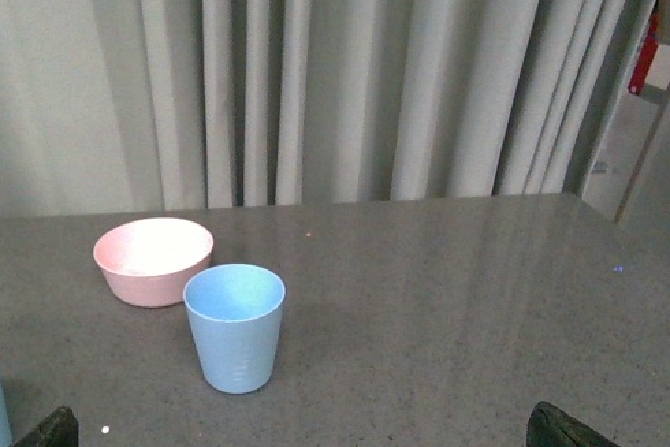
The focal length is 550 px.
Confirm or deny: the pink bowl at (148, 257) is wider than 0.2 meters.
No.
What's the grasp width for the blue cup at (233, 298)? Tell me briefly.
Width-wise, the blue cup at (233, 298) comes in at 0.064 meters.
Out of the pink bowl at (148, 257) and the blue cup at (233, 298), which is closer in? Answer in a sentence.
The pink bowl at (148, 257) and the blue cup at (233, 298) differ in depth, and the closer of them is the blue cup.
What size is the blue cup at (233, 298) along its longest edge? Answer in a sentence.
Based on the photo, the length of the blue cup at (233, 298) is estimated at 0.103 meters.
